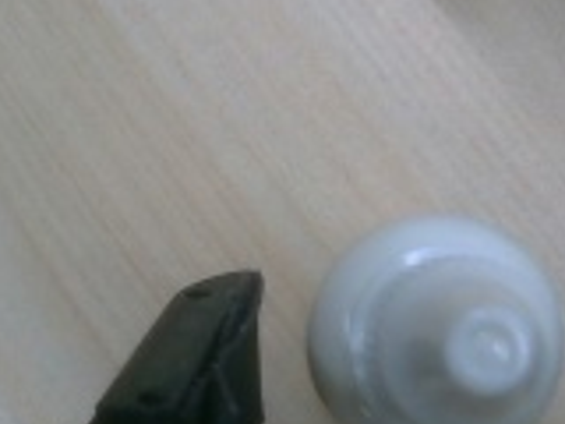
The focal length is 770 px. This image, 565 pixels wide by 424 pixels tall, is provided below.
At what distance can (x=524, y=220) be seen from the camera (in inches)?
5.41

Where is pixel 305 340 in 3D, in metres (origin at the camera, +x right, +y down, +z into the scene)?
(0.004, 0.023, 0.137)

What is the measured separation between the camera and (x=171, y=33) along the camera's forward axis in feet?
0.48

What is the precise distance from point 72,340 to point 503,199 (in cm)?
8.2

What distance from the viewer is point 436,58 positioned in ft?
0.47

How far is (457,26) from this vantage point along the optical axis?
143 mm

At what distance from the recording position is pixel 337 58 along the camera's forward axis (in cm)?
14.4

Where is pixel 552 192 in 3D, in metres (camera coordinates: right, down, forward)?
(0.050, -0.004, 0.138)

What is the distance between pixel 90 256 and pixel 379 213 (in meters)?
0.05

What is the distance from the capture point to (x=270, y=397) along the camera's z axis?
137 millimetres

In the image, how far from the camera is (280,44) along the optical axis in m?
0.14

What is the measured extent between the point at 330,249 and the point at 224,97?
0.111 feet

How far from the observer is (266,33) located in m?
0.15

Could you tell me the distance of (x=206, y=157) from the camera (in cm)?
14.4

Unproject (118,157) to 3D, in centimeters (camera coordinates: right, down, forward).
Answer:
(-2.9, -1.0, 14.5)
